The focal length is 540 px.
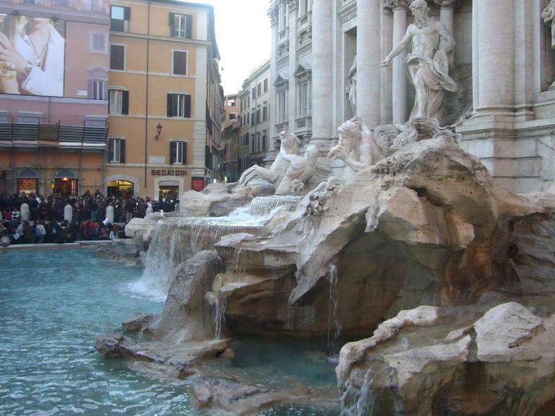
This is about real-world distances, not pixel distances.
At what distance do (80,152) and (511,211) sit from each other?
2423 centimetres

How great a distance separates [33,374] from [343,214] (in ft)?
13.5

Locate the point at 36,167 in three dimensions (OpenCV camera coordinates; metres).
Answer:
(-11.79, -1.97, 26.83)

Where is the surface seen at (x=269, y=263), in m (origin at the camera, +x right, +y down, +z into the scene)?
(-0.11, 0.77, 7.50)

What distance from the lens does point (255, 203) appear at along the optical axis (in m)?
12.1

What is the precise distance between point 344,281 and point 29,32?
25573 millimetres

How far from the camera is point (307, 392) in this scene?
19.0ft

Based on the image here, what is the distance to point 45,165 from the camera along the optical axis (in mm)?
26737

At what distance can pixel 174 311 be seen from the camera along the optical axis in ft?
26.1

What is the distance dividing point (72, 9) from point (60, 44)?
2.00 m

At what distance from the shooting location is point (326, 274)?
271 inches

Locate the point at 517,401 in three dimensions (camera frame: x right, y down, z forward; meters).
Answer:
(2.11, 1.70, 4.79)

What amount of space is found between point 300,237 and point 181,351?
2141 mm

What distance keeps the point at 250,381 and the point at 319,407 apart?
1034mm

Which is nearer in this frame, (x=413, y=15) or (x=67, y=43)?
(x=413, y=15)

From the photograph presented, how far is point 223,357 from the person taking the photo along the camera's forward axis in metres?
6.98

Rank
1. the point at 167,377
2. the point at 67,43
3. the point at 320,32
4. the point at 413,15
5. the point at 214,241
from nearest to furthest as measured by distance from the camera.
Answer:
1. the point at 167,377
2. the point at 214,241
3. the point at 413,15
4. the point at 320,32
5. the point at 67,43

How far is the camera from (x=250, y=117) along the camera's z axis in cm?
4446

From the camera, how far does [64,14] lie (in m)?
27.7

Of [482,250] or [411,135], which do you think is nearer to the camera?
[482,250]

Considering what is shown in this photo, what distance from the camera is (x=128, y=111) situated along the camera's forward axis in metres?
29.1

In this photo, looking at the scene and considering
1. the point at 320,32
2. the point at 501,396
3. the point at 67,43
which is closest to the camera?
the point at 501,396

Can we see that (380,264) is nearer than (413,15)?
Yes
